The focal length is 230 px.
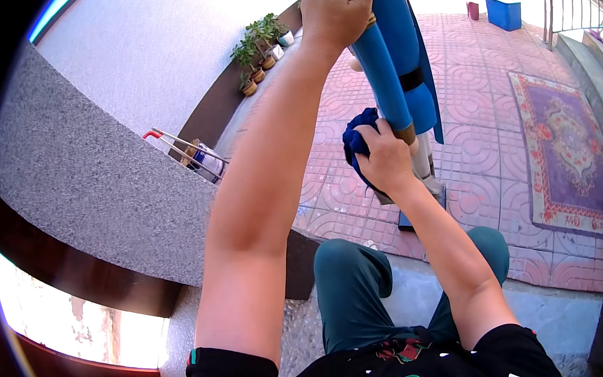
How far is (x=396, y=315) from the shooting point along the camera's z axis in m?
0.71

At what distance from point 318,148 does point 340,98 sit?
1.394 feet

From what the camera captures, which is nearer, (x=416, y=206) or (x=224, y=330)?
(x=224, y=330)

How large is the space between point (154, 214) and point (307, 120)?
0.42 meters

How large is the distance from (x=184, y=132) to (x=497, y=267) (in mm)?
2289

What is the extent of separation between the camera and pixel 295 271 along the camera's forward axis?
0.86m

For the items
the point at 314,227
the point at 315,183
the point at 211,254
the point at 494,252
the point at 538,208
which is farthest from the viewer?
the point at 315,183

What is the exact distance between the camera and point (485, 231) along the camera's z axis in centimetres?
33.3

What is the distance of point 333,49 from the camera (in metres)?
0.19

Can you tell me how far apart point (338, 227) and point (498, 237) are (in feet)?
2.49

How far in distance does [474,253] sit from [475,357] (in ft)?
0.53

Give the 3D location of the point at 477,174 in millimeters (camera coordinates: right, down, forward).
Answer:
(763, -79, 766)

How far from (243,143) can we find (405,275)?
32.06 inches

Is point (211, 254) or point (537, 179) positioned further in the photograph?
point (537, 179)

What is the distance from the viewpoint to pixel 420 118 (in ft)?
1.21

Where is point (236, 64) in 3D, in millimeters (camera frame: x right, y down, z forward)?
(-730, -1313, 2072)

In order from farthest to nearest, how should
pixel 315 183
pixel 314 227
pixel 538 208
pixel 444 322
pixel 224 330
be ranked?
pixel 315 183
pixel 314 227
pixel 538 208
pixel 444 322
pixel 224 330

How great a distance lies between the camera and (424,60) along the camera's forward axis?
283mm

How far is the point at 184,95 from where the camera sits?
182.8 cm

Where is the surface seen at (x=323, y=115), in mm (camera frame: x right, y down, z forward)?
(140, -500, 1489)

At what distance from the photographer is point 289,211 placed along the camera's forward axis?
21.9 cm

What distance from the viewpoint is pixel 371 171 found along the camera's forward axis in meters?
0.34

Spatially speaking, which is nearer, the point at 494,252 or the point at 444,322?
the point at 494,252
